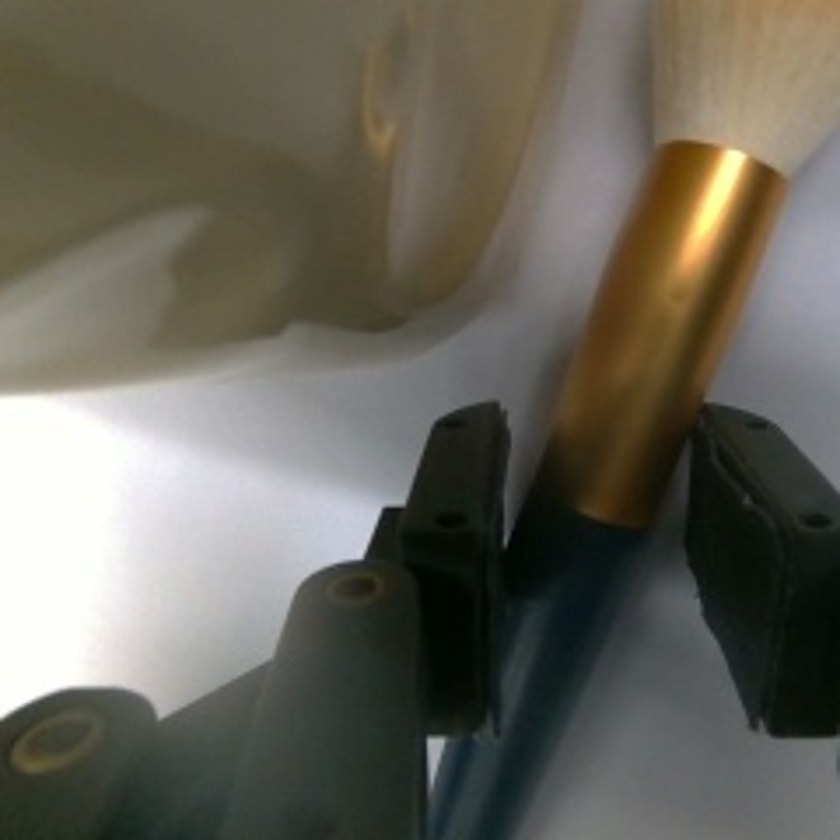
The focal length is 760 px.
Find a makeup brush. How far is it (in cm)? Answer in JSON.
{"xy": [764, 61], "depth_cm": 6.9}
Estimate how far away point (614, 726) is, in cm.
11.4
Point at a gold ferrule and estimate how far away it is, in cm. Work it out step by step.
Location: (687, 250)
Opposite edges: (587, 511), (727, 152)
Size in the image = √((727 - 587)² + (511 - 152)²) = 385 px
Physical size ≈ 3.8 cm
Depth = focal length × physical size / size in the image = 760 × 3.8 / 385 = 7.5 cm
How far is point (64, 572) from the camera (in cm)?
12.1
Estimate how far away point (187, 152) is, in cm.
11.0
